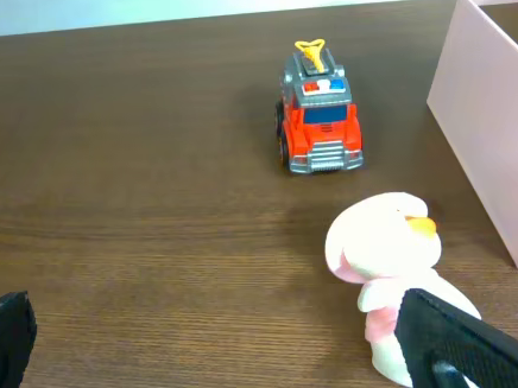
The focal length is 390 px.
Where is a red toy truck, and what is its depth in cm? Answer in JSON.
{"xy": [316, 109], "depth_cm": 28.2}
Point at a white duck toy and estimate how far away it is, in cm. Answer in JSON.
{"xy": [381, 240], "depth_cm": 21.4}
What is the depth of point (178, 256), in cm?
27.6
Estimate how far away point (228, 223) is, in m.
0.293
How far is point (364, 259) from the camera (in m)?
0.217
